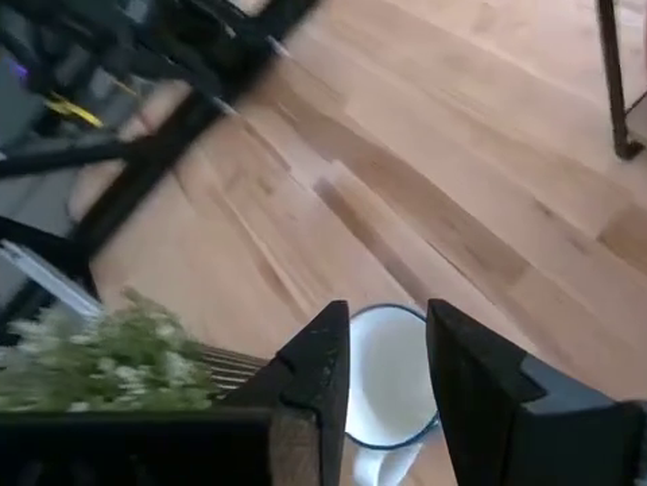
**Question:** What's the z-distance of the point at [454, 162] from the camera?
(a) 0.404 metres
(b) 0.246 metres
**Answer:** (a)

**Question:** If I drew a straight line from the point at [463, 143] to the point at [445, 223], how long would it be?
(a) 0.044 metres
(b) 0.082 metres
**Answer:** (b)

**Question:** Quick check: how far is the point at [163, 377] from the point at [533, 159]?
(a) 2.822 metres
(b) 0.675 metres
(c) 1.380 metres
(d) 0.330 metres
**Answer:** (d)

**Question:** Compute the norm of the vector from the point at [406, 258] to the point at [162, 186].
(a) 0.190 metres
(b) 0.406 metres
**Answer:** (b)

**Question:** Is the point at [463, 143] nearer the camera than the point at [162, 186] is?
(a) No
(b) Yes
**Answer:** (b)

